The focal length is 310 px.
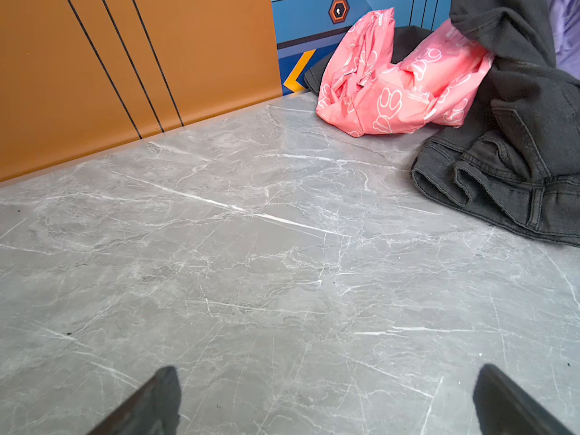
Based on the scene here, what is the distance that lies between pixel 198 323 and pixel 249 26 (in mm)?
453

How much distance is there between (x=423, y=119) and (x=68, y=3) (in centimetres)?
49.0

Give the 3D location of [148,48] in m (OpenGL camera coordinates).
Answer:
(-0.212, 0.244, -0.499)

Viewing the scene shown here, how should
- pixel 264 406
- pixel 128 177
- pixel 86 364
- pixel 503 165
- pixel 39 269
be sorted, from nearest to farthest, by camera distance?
pixel 264 406 < pixel 86 364 < pixel 503 165 < pixel 39 269 < pixel 128 177

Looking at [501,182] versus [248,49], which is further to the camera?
[248,49]

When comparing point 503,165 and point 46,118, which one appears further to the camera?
point 46,118

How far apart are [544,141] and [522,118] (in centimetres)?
3.8

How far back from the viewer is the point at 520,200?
357mm

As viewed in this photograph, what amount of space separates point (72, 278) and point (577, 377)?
0.54m

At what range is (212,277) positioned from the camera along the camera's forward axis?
1.218 feet

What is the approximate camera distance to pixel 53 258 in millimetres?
414

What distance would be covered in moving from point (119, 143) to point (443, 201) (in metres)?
0.54

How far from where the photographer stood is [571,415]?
0.789 feet

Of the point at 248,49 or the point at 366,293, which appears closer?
the point at 366,293

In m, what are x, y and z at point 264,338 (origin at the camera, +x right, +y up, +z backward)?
(-0.024, -0.115, -0.319)

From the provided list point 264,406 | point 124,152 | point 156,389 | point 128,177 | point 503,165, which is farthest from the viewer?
point 124,152

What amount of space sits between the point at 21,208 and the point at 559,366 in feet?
2.21

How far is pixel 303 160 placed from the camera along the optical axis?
0.48 meters

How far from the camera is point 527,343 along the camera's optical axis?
27.9 centimetres

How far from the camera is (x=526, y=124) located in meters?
0.34

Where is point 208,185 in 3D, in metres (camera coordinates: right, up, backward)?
(-0.115, 0.044, -0.465)

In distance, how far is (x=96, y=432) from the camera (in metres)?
0.07

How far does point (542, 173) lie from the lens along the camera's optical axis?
331mm
